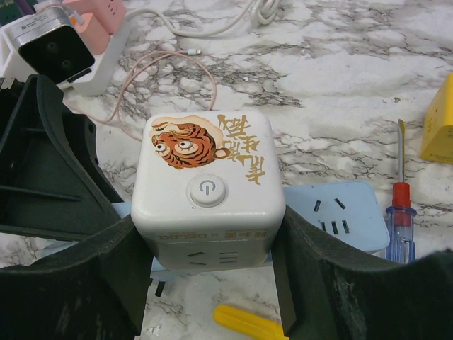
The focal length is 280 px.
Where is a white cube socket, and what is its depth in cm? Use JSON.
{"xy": [208, 210], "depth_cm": 9.6}
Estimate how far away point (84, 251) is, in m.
0.083
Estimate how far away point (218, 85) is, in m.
0.387
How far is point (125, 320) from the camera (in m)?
0.098
